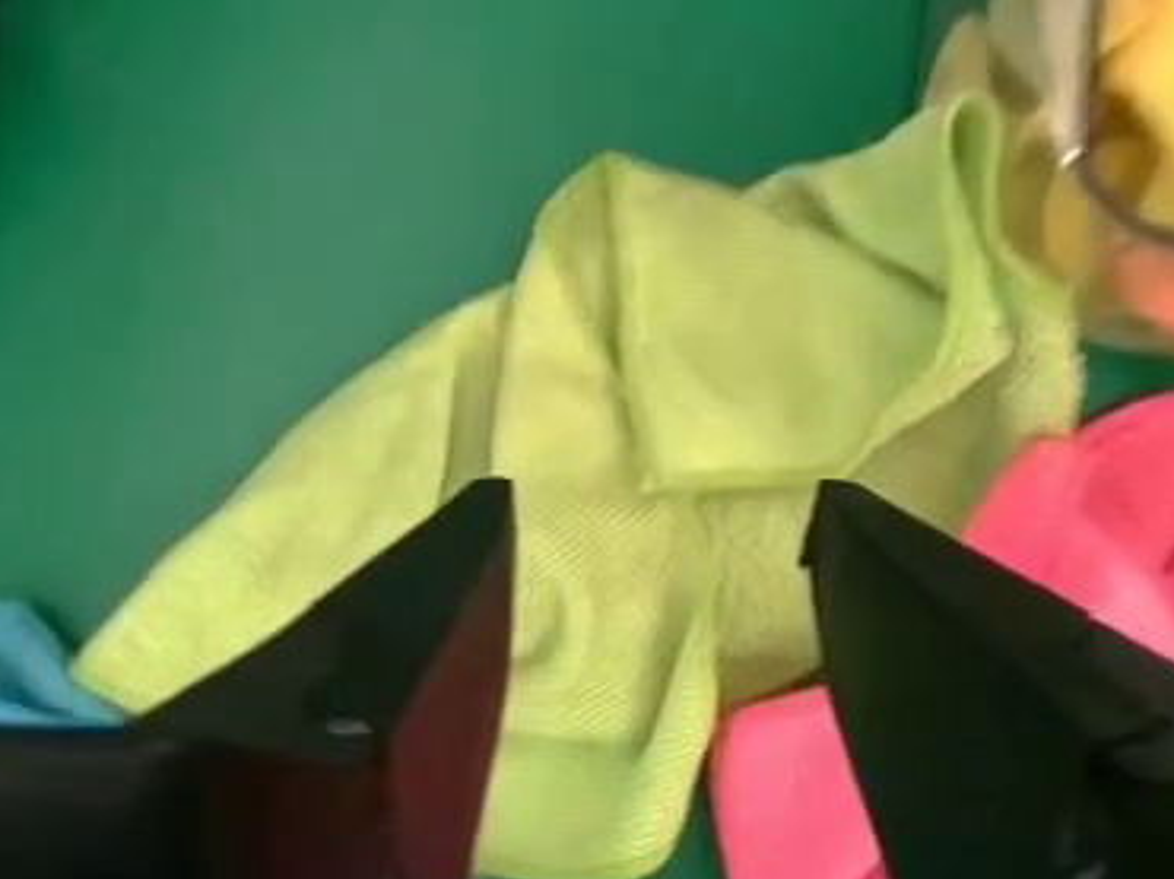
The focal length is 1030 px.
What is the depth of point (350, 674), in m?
0.064
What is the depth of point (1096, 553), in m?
0.258
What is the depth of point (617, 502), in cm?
25.6
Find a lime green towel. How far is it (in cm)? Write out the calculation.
Pixel: (737, 344)
Opposite edges: (457, 311), (813, 667)
Span in pixels = sqrt((813 - 457)^2 + (667 - 311)^2) = 503 px
Real span ≈ 13.2 cm
Distance = focal length * real span / span in pixels = 1030 * 13.2 / 503 = 27.0 cm
